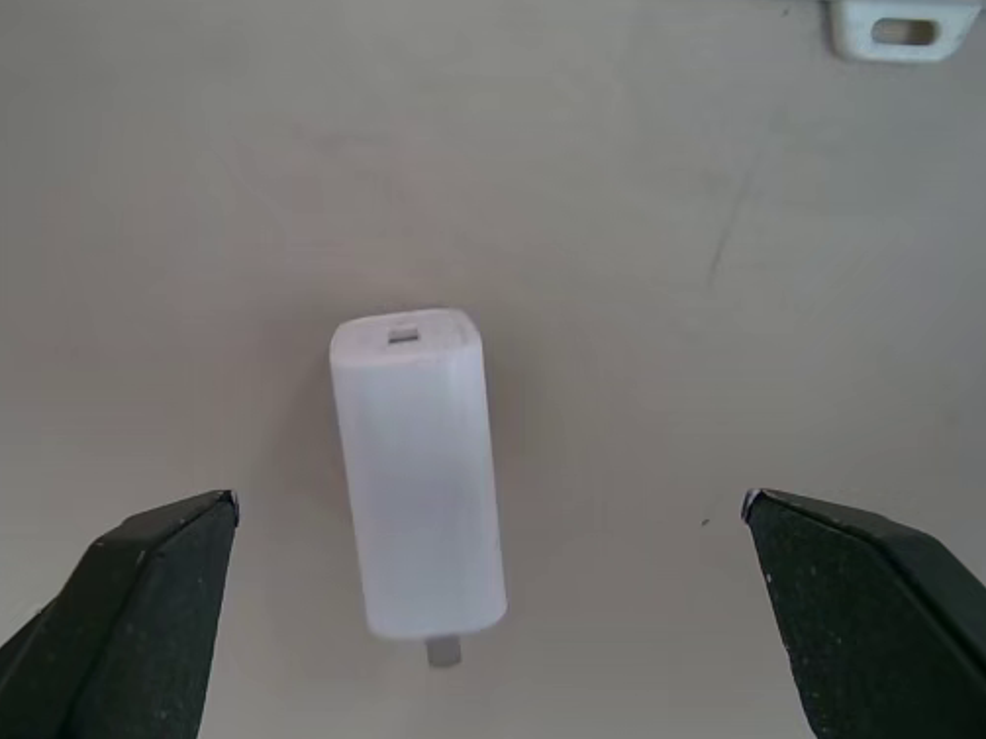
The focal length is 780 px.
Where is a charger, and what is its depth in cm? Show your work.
Location: (420, 471)
Edge pixels: (350, 498), (494, 480)
Size in the image = sqrt((494 - 350)^2 + (498 - 480)^2) = 145 px
True size ≈ 2.3 cm
Depth = focal length * true size / size in the image = 780 * 2.3 / 145 = 12.4 cm
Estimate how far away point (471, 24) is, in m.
0.128
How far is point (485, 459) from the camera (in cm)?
12.1
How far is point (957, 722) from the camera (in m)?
0.063
